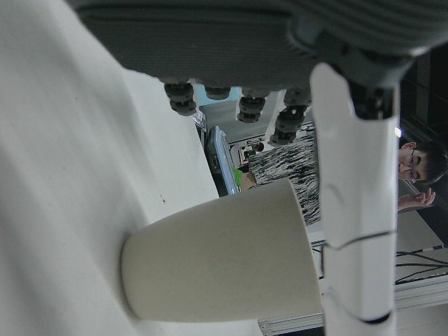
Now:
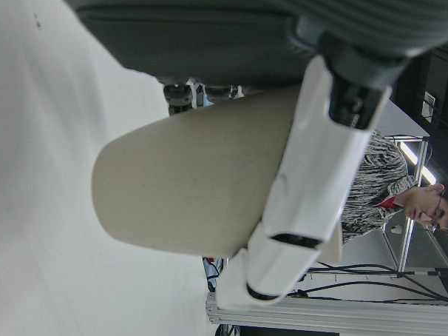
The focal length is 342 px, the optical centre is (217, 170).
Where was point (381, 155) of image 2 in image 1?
hidden
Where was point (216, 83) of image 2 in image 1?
on the gripper
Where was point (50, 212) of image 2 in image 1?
[199, 330]
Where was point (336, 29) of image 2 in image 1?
on the gripper
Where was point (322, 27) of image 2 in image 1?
on the gripper
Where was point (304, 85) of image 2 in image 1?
on the gripper
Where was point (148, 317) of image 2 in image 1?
out of view
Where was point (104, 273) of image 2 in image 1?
out of view
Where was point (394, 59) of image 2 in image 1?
on the gripper
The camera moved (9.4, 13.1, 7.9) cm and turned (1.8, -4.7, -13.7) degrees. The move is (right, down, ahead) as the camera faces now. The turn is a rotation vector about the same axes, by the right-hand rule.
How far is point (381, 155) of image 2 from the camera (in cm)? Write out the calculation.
Same point in image 1: hidden, so can't triangulate
Depth ≈ 143.2 cm
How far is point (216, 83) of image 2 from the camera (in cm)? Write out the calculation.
Same point in image 1: it moves with the camera, so can't triangulate
Depth ≈ 10.7 cm
